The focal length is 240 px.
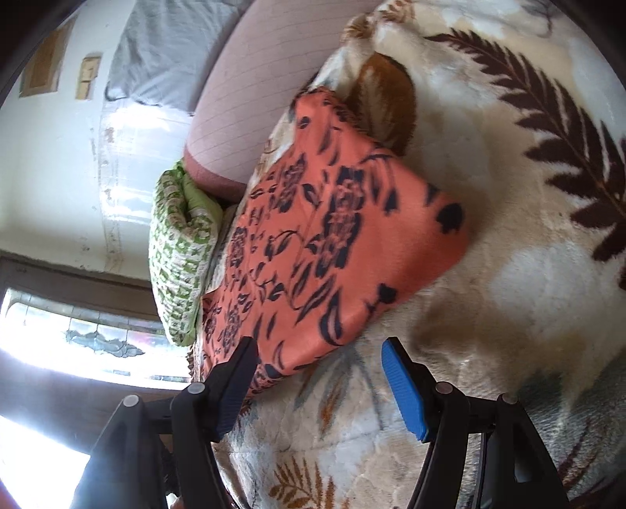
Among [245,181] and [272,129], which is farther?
[245,181]

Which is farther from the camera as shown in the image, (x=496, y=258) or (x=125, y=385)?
(x=125, y=385)

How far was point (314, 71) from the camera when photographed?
0.32 metres

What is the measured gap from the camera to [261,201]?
0.997 feet

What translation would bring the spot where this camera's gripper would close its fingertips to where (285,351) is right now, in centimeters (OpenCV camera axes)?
(-2.3, 1.5, 2.7)

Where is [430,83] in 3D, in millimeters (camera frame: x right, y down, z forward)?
(82, -138, 117)

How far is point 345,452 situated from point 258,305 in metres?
0.17

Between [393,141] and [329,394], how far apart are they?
193mm

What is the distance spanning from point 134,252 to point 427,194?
1.39m

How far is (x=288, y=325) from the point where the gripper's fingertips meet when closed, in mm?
41

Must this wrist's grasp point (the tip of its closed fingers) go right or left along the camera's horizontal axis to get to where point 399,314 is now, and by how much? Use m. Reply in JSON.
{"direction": "right", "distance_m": 0.046}

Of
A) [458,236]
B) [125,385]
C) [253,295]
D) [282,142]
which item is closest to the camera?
[458,236]

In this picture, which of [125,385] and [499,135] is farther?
[125,385]

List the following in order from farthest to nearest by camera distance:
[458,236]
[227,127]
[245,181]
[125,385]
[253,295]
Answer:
[125,385] > [245,181] > [227,127] > [253,295] > [458,236]

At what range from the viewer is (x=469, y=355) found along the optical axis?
0.288ft

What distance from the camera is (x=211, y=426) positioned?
61 mm

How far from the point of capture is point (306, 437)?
173mm

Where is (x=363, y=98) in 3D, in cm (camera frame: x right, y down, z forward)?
(4.4, -17.0, 18.3)

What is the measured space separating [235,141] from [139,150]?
1503mm

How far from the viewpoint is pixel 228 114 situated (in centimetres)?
39.5

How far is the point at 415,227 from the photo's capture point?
83 millimetres

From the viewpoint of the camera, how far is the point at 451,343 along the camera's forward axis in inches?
3.84

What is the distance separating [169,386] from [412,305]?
1245 millimetres

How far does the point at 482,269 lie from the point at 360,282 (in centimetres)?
5.9

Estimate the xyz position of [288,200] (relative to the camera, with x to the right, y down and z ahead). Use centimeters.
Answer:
(-2.8, -7.4, 22.8)

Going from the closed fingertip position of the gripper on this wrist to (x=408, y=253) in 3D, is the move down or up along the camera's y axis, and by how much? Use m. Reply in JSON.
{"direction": "up", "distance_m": 0.045}

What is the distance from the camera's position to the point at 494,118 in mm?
82
